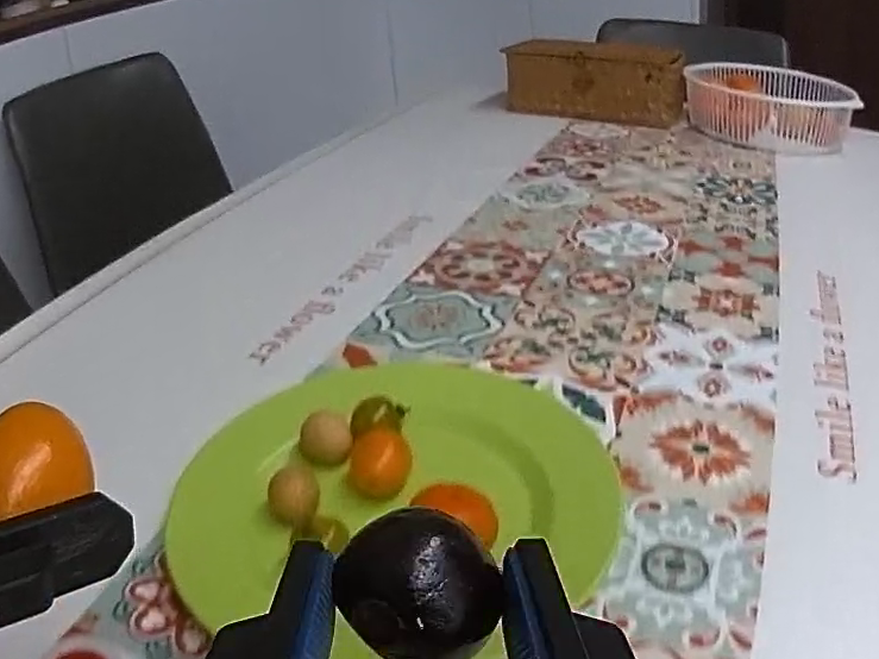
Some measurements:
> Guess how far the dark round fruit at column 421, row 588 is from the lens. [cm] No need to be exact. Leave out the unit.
11
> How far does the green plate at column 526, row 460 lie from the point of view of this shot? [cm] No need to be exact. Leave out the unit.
37
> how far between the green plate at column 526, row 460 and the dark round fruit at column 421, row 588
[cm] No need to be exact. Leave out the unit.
26
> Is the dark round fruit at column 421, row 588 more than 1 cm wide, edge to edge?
Yes
